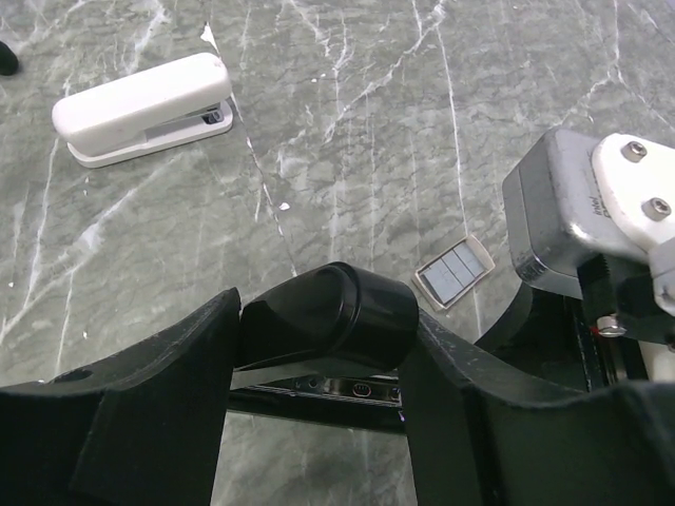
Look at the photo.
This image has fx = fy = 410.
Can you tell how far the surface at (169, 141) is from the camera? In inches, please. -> 10.9 in
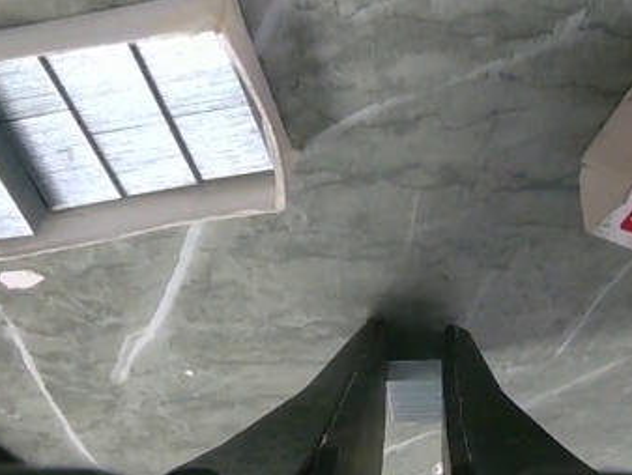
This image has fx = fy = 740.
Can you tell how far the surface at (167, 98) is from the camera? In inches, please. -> 4.3 in
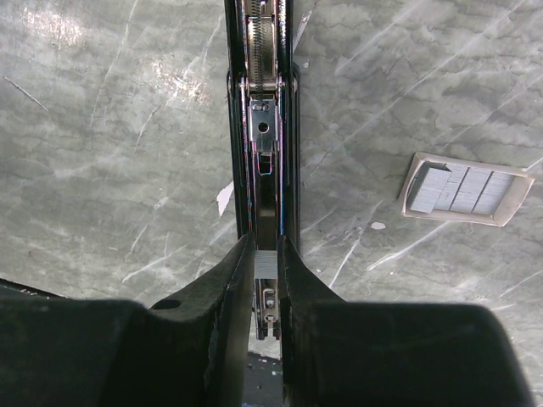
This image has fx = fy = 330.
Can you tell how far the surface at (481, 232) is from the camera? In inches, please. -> 7.6 in
